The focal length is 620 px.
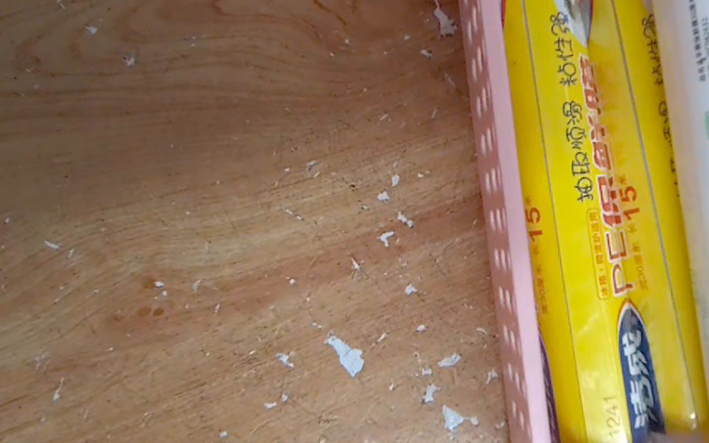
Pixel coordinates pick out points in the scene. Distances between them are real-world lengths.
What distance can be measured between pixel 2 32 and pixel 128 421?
15.1 cm

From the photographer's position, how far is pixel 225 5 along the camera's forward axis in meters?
0.27

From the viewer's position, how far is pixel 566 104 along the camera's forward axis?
0.23 metres

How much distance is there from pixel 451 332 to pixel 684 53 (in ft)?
0.47

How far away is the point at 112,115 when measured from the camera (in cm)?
27.2

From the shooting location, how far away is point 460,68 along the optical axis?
0.891 ft

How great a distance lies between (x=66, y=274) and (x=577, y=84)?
0.701ft

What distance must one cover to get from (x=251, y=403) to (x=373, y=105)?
0.419 feet

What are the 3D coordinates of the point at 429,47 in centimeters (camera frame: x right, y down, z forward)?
(3.5, -7.2, 27.2)

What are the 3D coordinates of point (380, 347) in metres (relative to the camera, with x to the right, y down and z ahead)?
(0.013, 0.051, 0.268)

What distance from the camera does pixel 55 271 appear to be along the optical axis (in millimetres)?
270

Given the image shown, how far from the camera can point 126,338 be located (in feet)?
0.88

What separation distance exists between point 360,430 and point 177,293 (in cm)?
9.2

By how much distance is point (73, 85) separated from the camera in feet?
0.90

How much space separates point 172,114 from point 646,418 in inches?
8.88

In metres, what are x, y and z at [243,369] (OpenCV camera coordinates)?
(-0.043, 0.057, 0.268)

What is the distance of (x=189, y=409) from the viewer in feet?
0.88

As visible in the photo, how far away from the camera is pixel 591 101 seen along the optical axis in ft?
0.76
